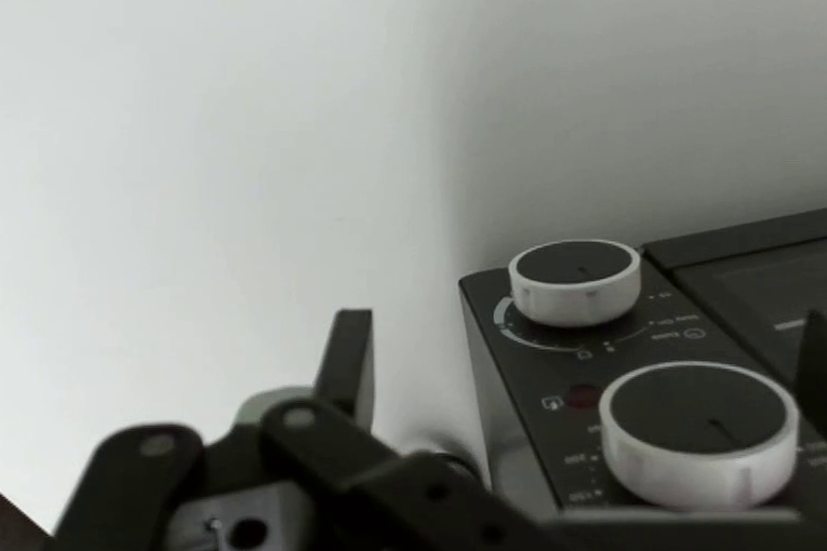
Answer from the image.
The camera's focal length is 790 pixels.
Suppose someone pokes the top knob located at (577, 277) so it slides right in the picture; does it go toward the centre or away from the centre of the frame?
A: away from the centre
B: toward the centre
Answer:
A
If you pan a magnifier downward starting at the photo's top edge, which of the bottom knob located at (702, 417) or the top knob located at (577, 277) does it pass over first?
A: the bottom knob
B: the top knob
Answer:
B
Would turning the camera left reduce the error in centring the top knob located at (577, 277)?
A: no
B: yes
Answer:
A
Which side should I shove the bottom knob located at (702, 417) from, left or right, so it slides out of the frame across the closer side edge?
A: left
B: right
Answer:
A
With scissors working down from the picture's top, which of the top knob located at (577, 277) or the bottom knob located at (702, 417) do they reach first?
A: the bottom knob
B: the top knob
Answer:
B
